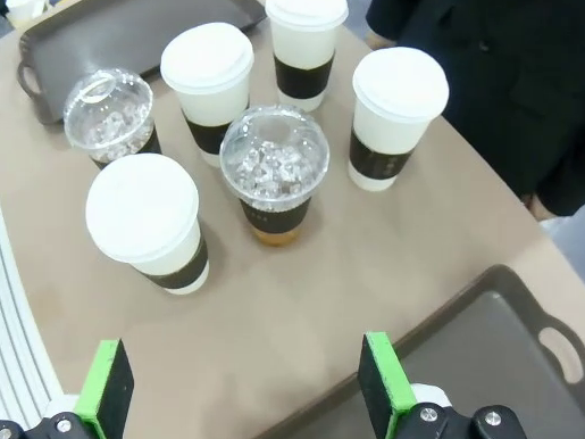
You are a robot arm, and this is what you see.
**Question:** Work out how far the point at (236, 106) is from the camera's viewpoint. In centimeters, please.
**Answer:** 39.9 centimeters

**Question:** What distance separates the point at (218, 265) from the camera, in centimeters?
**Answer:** 44.6 centimeters

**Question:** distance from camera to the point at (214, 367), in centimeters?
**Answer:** 39.8 centimeters

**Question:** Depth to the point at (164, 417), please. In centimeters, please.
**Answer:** 37.3 centimeters

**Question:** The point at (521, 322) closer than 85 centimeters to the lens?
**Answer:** yes

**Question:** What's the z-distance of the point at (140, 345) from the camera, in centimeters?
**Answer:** 40.5 centimeters

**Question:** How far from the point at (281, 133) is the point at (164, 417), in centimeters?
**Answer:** 30.1 centimeters

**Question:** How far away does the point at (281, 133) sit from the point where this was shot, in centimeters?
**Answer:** 31.4 centimeters

